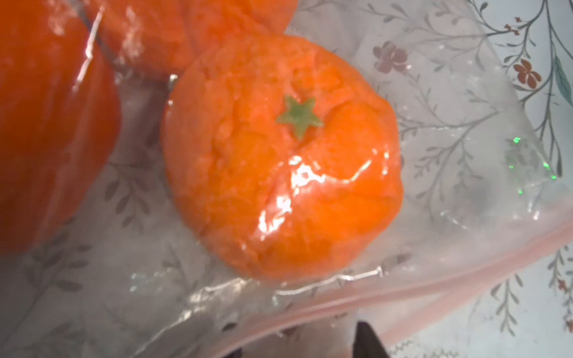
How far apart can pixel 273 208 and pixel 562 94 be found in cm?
18.2

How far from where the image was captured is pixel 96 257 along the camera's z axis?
0.112 metres

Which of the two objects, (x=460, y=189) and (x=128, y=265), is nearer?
(x=128, y=265)

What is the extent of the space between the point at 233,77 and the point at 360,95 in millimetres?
34

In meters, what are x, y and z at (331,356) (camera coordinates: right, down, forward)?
(0.015, 0.053, 0.117)

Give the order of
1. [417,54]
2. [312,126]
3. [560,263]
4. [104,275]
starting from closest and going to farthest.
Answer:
1. [312,126]
2. [104,275]
3. [560,263]
4. [417,54]

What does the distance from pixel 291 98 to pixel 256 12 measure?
1.45 inches

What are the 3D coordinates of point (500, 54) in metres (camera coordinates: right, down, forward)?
(0.113, -0.062, 0.175)

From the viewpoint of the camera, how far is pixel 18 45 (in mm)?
80

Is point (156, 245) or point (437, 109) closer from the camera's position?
point (156, 245)

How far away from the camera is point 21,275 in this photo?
10.6 centimetres

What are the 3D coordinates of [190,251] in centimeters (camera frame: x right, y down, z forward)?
(-3.2, 2.2, 11.8)

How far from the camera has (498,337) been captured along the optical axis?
0.424 ft

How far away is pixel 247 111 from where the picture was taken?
0.083 meters

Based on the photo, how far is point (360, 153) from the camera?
3.33 inches

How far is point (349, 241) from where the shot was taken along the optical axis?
0.288 ft

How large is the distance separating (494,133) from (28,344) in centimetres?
18.8

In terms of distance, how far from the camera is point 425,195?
0.141 m

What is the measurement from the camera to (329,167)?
0.082 meters

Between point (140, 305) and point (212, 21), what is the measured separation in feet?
0.272

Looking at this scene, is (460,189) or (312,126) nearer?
(312,126)

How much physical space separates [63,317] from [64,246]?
0.063 ft

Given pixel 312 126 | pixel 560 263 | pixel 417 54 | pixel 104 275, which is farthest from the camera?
pixel 417 54
